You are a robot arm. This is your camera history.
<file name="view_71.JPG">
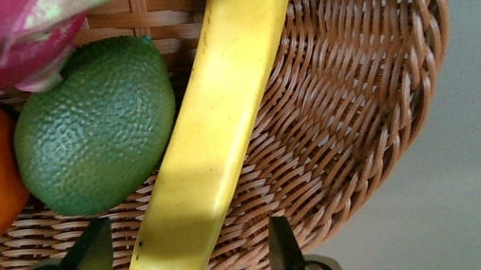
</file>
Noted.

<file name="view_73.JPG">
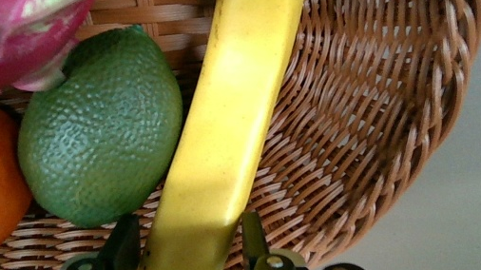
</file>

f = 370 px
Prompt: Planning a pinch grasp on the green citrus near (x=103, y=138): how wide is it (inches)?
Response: 3.0 in

